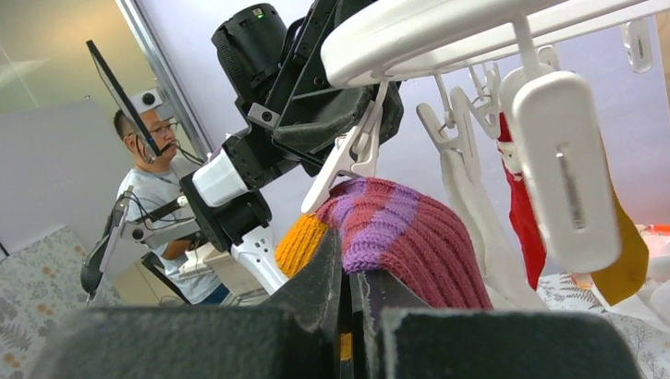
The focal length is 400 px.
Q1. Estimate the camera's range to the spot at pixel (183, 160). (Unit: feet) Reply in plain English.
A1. Roughly 3 feet from the viewpoint.

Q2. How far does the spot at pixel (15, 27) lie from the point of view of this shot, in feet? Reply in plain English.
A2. Roughly 9 feet.

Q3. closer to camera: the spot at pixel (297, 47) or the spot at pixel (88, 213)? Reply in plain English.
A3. It looks like the spot at pixel (297, 47) is nearer.

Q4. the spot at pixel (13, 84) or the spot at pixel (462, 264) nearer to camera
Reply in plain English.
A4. It's the spot at pixel (462, 264).

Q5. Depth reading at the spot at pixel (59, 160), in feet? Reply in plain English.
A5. Roughly 7 feet from the viewpoint.

